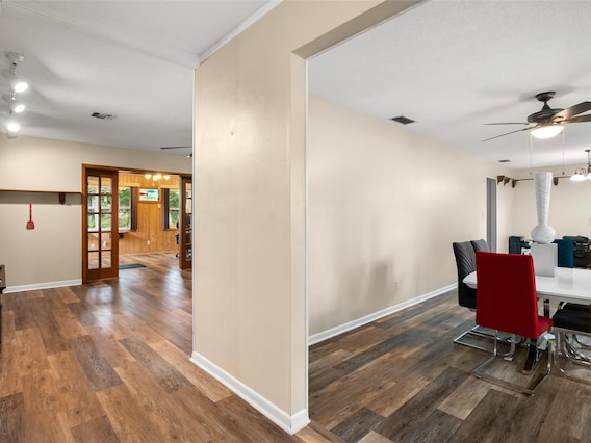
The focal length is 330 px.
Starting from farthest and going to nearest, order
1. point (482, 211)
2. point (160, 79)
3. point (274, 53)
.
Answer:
point (482, 211), point (160, 79), point (274, 53)

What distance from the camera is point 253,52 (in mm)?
2222

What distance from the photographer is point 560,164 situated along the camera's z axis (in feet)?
27.2

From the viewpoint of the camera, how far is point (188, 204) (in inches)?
321

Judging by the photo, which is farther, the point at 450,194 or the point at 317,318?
the point at 450,194

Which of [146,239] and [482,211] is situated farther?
[146,239]

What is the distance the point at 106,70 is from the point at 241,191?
192cm

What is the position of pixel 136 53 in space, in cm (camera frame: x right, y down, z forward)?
(-128, -135, 265)

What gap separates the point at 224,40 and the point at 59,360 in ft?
9.94

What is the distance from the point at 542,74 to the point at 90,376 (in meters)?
4.60

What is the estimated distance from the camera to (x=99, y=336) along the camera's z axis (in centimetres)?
346

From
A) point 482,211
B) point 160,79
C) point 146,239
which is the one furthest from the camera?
point 146,239

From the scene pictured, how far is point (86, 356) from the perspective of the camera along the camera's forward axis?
297cm

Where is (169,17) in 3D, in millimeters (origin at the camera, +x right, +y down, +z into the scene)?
(-856, -1383, 2232)

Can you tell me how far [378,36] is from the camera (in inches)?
93.6

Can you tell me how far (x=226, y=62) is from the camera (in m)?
2.47

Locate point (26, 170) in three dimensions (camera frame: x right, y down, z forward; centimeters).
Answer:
(-445, -85, 543)

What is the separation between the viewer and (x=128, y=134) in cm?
539

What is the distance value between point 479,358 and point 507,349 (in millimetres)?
426

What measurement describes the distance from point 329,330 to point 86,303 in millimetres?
3581

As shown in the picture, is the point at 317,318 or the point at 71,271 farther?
the point at 71,271

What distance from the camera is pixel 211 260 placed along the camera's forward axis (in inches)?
105

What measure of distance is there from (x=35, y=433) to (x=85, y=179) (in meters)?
5.12
